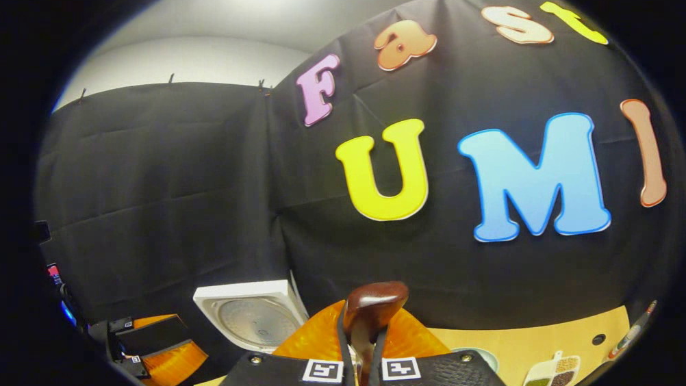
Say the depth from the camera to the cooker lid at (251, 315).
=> 35.9 cm
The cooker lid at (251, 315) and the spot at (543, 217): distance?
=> 67.5 cm
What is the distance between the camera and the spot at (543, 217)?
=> 33.0 cm
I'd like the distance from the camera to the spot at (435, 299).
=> 53.3 cm
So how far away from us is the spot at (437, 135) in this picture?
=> 51.8 cm
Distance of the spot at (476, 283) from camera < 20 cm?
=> No
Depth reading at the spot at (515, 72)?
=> 33.3 cm
